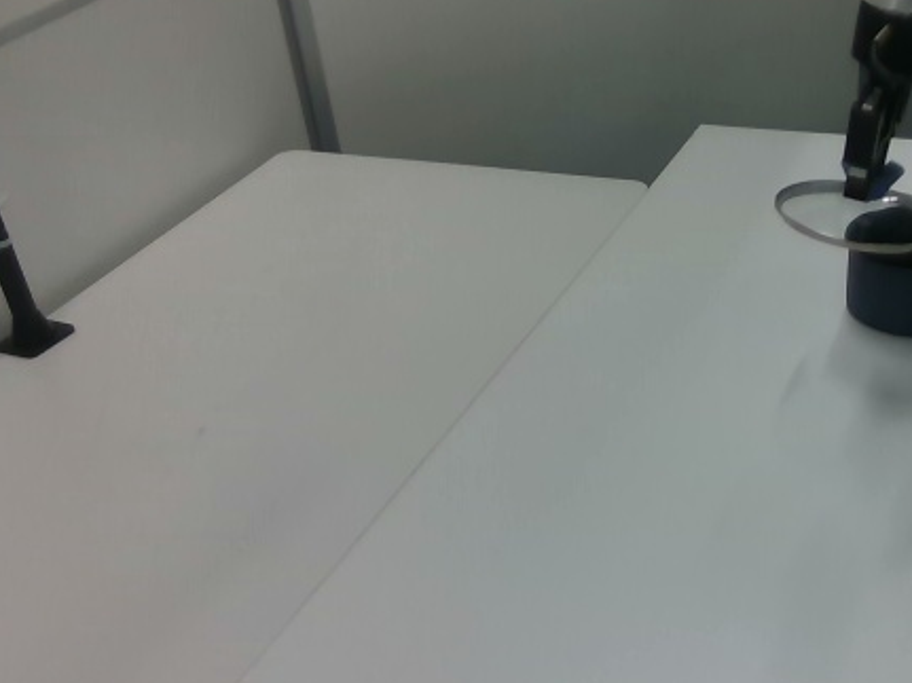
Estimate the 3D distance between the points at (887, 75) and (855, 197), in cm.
12.3
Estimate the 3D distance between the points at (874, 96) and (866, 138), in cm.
3.8
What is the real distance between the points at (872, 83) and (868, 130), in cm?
4.3
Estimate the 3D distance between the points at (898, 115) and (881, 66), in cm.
8.5
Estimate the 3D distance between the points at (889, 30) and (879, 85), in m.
0.047
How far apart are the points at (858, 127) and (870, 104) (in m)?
0.022
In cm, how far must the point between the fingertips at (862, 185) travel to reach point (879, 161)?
3.2
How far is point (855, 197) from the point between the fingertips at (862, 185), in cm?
3.4
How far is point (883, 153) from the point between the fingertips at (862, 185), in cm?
3.8
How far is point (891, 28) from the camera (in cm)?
114.1
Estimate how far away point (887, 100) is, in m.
1.159
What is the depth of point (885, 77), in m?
1.144
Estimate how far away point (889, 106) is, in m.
1.173
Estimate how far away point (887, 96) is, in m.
1.154
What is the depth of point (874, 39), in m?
1.130
